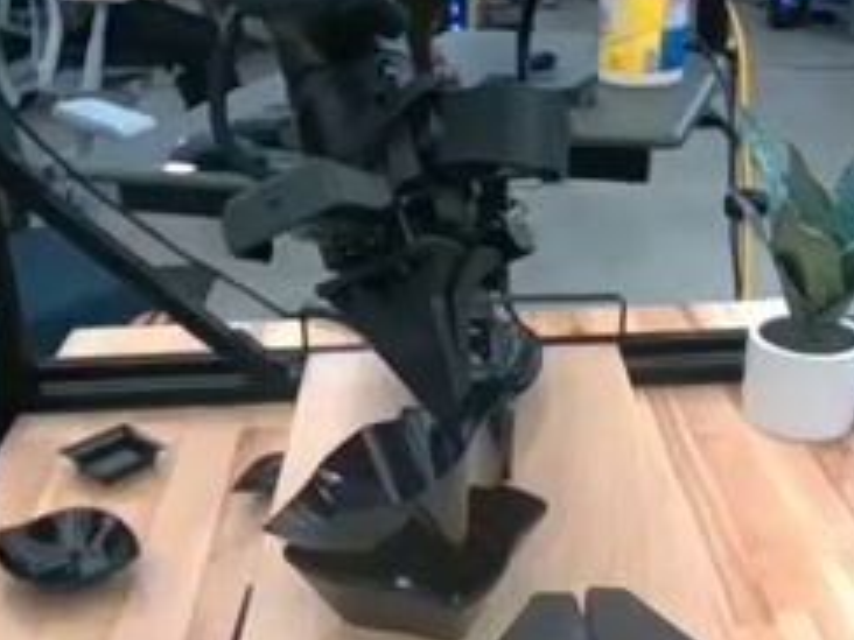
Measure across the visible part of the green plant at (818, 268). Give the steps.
Real span: about 14.3 cm
Edge pixels: (799, 349), (841, 172)
Span in pixels = sqrt((841 - 799)^2 + (349 - 172)^2) = 182 px
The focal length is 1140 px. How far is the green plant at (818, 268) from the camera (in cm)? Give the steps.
Distance = focal length * real span / span in pixels = 1140 * 14.3 / 182 = 89.6 cm
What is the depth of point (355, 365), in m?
0.697
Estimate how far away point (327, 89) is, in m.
0.465
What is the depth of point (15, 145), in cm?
88.9
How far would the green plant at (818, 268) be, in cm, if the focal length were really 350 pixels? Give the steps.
Distance = focal length * real span / span in pixels = 350 * 14.3 / 182 = 27.5 cm
